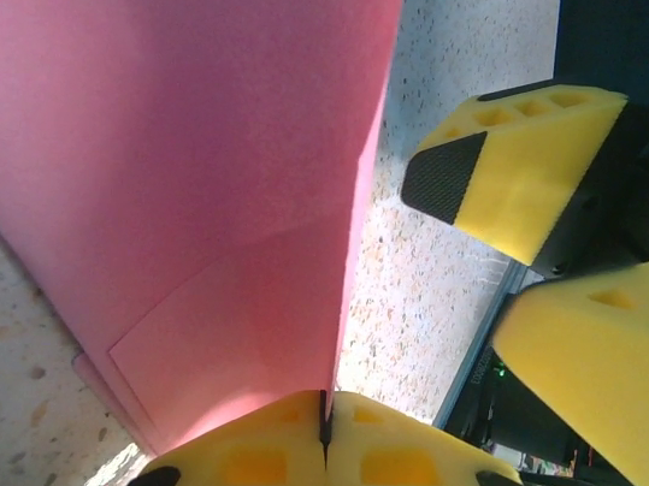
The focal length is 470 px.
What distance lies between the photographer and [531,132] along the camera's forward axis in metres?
0.129

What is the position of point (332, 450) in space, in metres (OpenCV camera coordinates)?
(0.001, 0.030, 0.067)

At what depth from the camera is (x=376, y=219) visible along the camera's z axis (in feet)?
0.537

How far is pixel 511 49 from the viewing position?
29.5cm

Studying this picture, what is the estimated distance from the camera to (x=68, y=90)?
0.061m

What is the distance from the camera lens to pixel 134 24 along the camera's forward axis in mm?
66

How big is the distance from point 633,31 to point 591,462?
420 mm

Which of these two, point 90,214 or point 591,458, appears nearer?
point 90,214

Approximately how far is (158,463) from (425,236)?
0.539 ft

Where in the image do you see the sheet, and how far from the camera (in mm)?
[200,164], 80 mm

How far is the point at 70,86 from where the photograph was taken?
6.1cm

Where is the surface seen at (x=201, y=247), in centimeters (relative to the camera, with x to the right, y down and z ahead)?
(-2.2, 0.1, 8.5)

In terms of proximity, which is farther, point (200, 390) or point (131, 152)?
point (200, 390)

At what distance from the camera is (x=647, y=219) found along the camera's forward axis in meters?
0.143

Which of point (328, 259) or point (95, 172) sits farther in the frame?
point (328, 259)

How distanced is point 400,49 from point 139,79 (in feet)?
0.371

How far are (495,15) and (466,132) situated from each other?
165 mm

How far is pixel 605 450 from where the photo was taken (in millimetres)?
76
